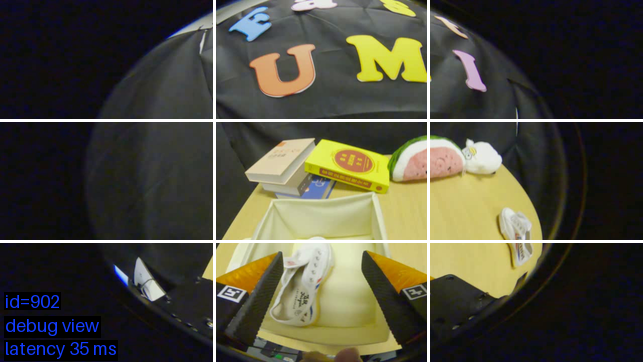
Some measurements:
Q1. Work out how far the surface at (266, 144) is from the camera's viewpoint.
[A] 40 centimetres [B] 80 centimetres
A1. B

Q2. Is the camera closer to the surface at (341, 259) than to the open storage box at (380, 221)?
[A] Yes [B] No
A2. B

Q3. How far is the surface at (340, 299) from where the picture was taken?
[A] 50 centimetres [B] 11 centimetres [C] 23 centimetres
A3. C

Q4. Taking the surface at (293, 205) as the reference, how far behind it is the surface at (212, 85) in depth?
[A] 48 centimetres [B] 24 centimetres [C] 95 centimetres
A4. B

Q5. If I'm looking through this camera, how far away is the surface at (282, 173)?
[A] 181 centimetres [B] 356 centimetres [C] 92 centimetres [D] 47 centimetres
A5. D

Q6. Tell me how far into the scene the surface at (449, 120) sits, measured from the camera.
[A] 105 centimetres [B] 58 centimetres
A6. B

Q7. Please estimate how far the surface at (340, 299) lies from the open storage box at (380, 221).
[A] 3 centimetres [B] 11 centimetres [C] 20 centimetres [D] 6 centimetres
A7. C

